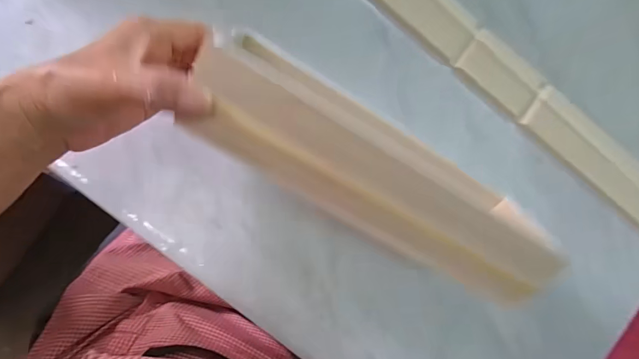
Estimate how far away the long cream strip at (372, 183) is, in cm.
23.9
